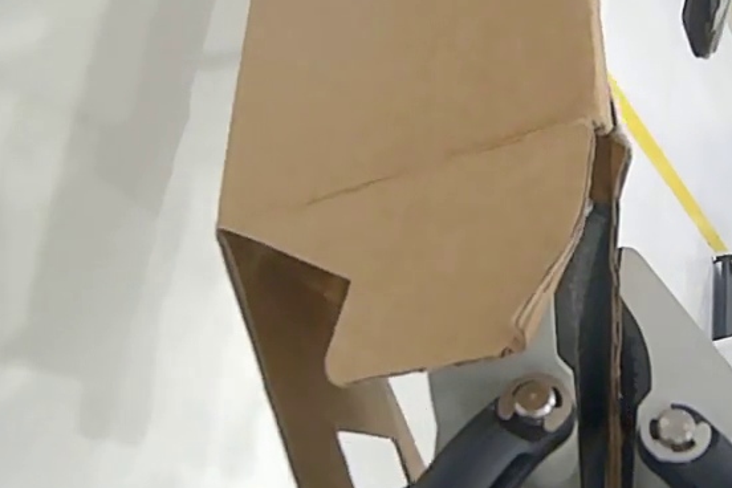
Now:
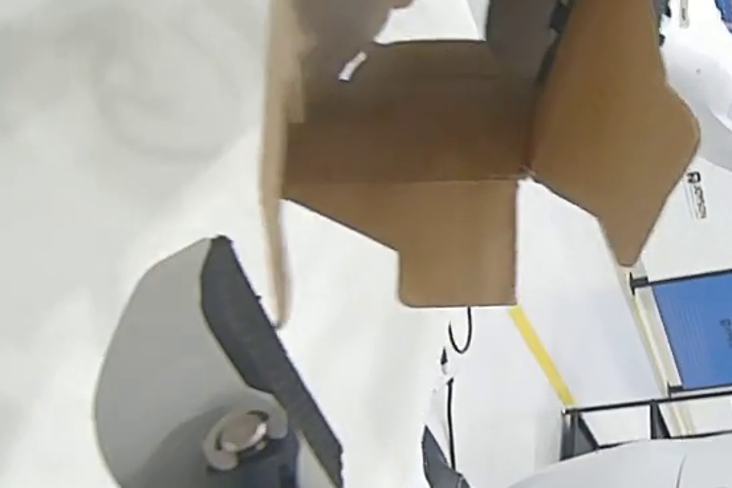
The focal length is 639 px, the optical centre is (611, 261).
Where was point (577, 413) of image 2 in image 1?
[728, 259]
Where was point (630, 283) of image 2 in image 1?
out of view
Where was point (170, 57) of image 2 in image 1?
out of view
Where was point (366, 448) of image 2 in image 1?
hidden
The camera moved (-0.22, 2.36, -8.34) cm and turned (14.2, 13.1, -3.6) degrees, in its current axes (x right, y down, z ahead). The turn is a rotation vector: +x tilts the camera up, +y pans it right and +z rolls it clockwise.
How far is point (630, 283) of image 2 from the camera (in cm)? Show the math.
Same point in image 1: out of view, so can't triangulate
Estimated depth ≈ 421.3 cm
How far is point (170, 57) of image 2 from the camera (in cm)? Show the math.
Same point in image 1: out of view, so can't triangulate
Estimated depth ≈ 27.7 cm
